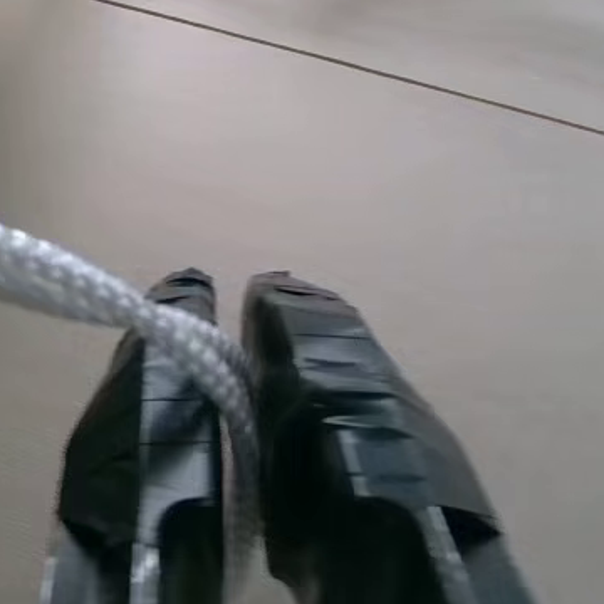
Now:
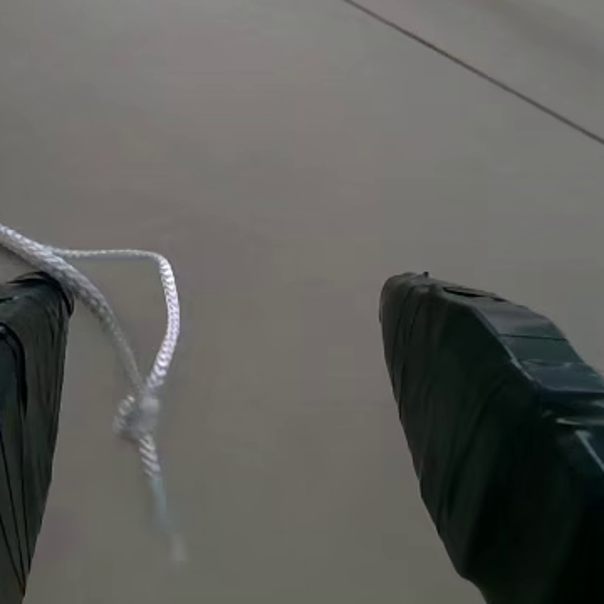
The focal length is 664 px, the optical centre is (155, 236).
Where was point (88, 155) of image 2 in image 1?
hidden
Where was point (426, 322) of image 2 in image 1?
on the gripper
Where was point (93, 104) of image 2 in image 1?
hidden
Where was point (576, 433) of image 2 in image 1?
on the gripper
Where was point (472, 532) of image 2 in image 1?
on the gripper
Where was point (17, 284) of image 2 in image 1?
on the gripper
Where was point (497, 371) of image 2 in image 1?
on the gripper
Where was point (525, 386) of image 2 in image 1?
on the gripper
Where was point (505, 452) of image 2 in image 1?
on the gripper
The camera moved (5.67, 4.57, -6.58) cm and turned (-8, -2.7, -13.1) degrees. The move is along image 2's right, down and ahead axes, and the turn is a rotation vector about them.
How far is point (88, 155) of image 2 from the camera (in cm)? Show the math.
In image 1: hidden, so can't triangulate
Depth ≈ 21.7 cm
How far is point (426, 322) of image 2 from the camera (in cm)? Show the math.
In image 1: it moves with the camera, so can't triangulate
Depth ≈ 8.7 cm
